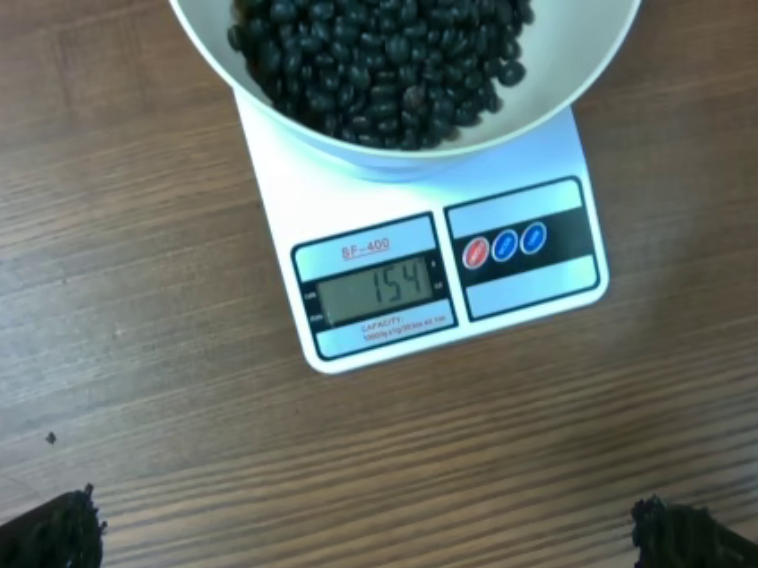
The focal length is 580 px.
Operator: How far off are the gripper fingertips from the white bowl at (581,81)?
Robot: 6.5 inches from the fingertips.
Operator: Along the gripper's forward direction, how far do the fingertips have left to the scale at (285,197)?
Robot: About 7.5 inches.
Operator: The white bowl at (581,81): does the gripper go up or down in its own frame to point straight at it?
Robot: For pointing at the white bowl at (581,81), the required vertical shift in the gripper frame is up.
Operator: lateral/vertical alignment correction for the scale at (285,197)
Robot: That's 1.7 inches to the left and 0.3 inches up.
